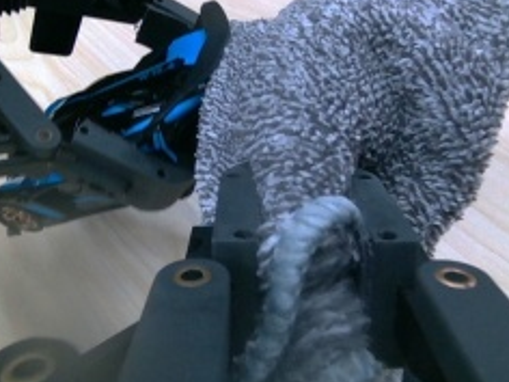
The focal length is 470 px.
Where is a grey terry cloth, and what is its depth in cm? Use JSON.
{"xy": [363, 83], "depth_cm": 10.9}
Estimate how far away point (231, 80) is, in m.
0.13
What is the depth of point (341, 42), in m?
0.11
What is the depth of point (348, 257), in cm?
8.7
